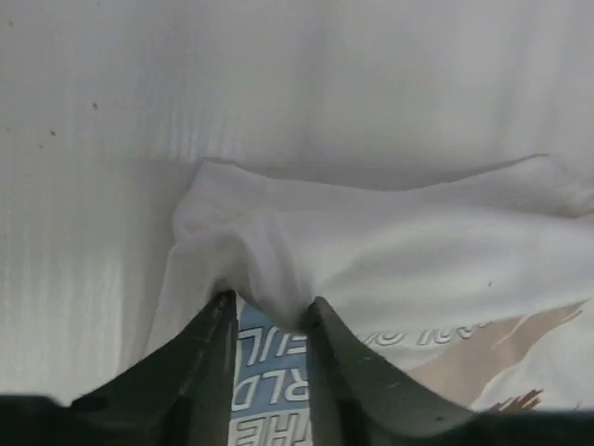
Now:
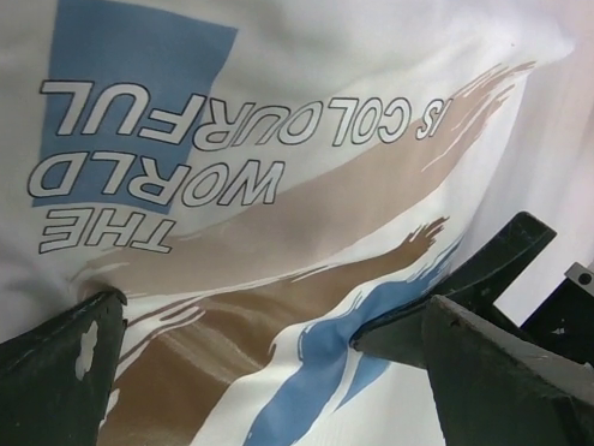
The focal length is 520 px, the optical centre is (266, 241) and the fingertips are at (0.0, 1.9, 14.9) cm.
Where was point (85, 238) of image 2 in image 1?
out of view
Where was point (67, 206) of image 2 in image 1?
[249, 417]
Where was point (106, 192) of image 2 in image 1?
[272, 403]
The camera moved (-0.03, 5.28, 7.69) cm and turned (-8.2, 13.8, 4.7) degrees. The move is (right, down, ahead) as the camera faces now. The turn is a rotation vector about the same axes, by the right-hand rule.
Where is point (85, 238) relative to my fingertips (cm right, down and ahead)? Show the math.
Match in image 1: out of view, so can't triangulate
Estimated depth ≈ 13.6 cm
Right of the camera = (x - centre x) · depth / focal length = (85 - 266) · 13.6 / 520 = -4.7 cm
Down from the camera = (y - centre y) · depth / focal length = (238 - 241) · 13.6 / 520 = -0.1 cm
Offset = (right, down, depth) - fingertips = (-4.7, -0.1, 13.6) - (0.0, 1.9, 14.9) = (-4.7, -2.0, -1.3) cm
Between the fingers? no
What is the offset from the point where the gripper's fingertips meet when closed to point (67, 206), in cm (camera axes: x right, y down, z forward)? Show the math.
Match in image 1: (249, 417)
Lens distortion: small
With the camera's turn undone = (249, 417) rotated by (8.2, -13.8, -4.7) degrees = (135, 348)
Shift in y = 348 - 206 = 142 px
Pixels from centre = 348 - 241 = 107 px
Depth = (focal length · move down - pixels from centre · move ahead) / shift = (520 · 5.28 - 107 · 7.69) / 142 = (2745.6 - 822.83) / 142 = 1922.77 / 142 = 13.5 cm
Right of the camera = (x - centre x) · depth / focal length = (67 - 266) · 13.5 / 520 = -5.2 cm
Down from the camera = (y - centre y) · depth / focal length = (206 - 241) · 13.5 / 520 = -0.9 cm
Offset = (right, down, depth) - fingertips = (-5.2, -0.9, 13.5) - (0.0, 1.9, 14.9) = (-5.2, -2.8, -1.4) cm
Between the fingers? no
